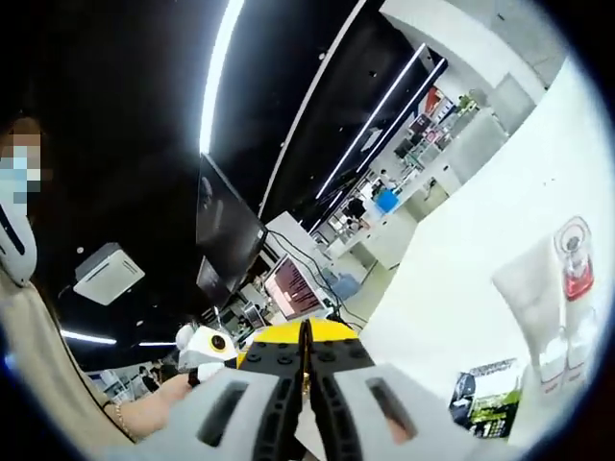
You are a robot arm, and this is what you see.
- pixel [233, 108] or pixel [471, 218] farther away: pixel [233, 108]
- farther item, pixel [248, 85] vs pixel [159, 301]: pixel [159, 301]
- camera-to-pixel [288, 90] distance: 2.12 m
